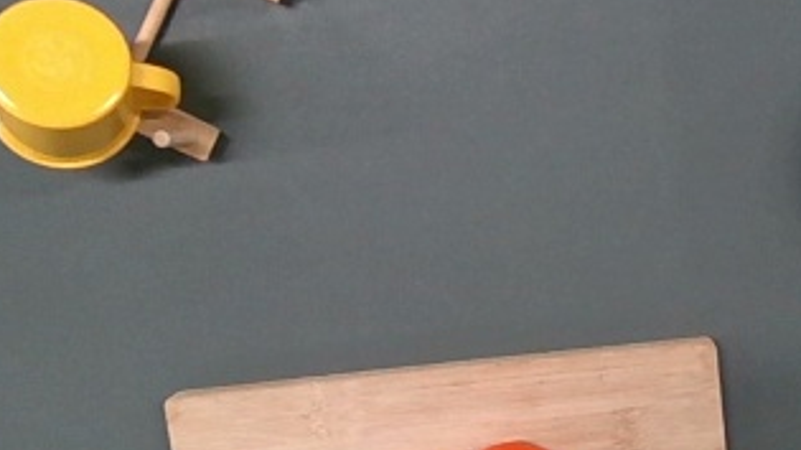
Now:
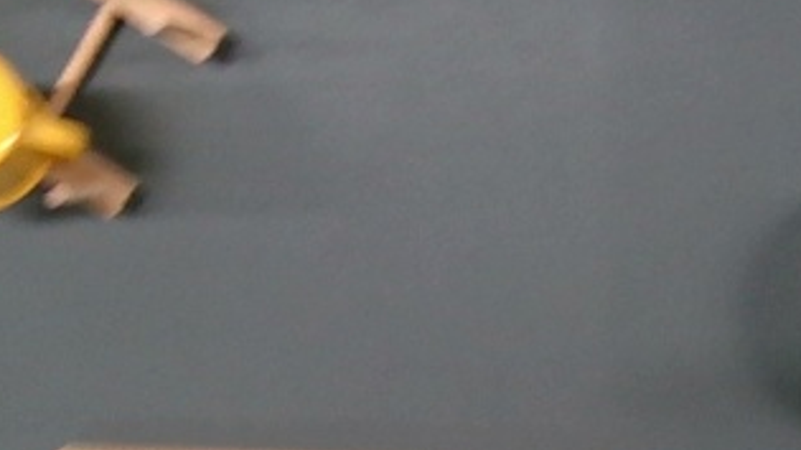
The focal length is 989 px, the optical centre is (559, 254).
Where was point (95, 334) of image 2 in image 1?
[195, 278]
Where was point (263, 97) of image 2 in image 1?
[333, 32]
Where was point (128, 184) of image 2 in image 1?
[215, 129]
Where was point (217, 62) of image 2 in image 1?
[284, 5]
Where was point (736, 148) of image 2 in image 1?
[779, 25]
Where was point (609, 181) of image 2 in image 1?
[666, 70]
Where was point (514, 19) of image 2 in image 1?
out of view
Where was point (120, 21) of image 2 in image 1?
out of view
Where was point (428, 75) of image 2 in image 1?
out of view
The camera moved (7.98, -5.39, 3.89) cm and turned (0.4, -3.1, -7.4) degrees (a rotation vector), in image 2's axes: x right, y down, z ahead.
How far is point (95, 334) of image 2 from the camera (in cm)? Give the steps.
Same point in image 1: (195, 278)
Lens distortion: small
Corrected for the turn = (195, 278) rotated by (-0.4, 3.1, 7.4) degrees = (254, 242)
Disparity in x = 254 - 95 = 159 px
Pixels from centre = 254 - 559 = -305 px
Depth = (focal length * move right - pixels from centre * move ahead) / disparity = (989 * 7.98 - (-305) * 3.89) / 159 = (7892.22 - (-1186.45)) / 159 = 9078.67 / 159 = 57.1 cm
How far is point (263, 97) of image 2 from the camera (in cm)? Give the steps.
Same point in image 1: (333, 32)
Lens distortion: small
Corrected for the turn = (333, 32) rotated by (-0.4, 3.1, 7.4) degrees = (418, 18)
Disparity in x = 418 - 263 = 155 px
Pixels from centre = 418 - 559 = -141 px
Depth = (focal length * move right - pixels from centre * move ahead) / disparity = (989 * 7.98 - (-141) * 3.89) / 155 = (7892.22 - (-548.49)) / 155 = 8440.71 / 155 = 54.5 cm
